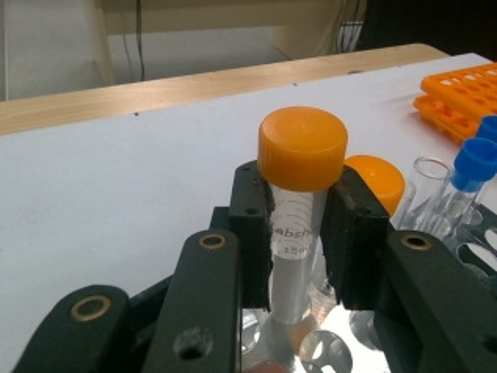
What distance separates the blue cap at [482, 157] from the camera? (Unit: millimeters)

~133 mm

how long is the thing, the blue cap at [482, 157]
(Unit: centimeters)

~2.2 cm

